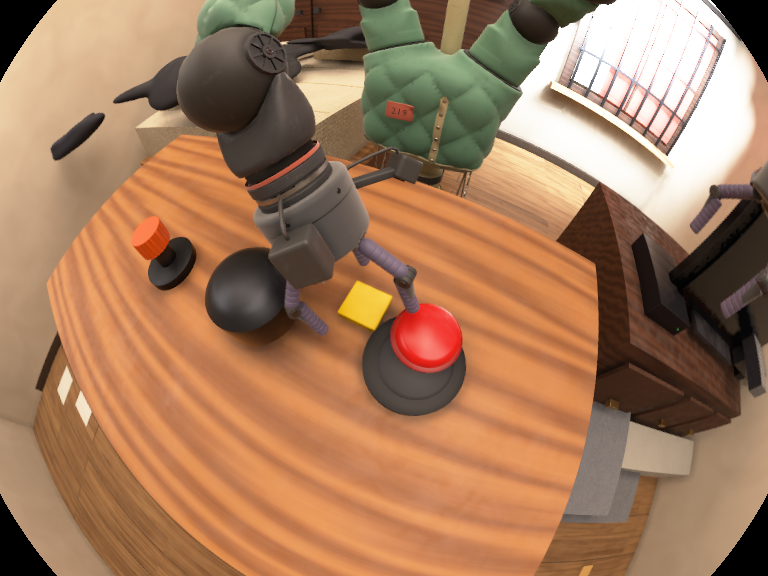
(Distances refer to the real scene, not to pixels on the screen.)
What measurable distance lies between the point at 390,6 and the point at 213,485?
0.917m

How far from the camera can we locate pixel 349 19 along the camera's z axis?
46.40 inches

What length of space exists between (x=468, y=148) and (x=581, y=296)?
397 millimetres

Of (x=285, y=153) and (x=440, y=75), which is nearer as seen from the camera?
(x=285, y=153)

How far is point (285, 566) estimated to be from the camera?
0.154m

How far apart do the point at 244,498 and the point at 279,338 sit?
199 mm

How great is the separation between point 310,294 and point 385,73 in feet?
1.661

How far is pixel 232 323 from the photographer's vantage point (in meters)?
0.233

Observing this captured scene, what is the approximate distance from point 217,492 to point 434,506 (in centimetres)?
24.2

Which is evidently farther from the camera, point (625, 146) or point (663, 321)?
point (625, 146)

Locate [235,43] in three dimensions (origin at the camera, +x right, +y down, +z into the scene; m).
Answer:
(-0.080, -0.132, 0.081)

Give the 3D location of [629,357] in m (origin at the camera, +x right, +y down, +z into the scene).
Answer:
(0.731, 0.207, 0.519)

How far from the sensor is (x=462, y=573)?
0.158 m

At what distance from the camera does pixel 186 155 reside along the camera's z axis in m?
0.507

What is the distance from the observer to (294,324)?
11.93 inches

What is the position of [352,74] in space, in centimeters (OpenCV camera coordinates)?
(-16.9, -114.4, 107.6)

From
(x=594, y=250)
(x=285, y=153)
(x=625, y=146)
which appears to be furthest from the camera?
(x=625, y=146)

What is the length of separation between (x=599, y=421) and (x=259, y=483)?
3.835ft

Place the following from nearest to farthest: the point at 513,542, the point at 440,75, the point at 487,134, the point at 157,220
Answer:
the point at 513,542 < the point at 157,220 < the point at 440,75 < the point at 487,134

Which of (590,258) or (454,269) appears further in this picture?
(590,258)

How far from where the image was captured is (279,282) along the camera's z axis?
0.839 ft

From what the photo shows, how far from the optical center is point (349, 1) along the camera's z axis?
1043mm

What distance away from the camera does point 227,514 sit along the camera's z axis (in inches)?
7.00
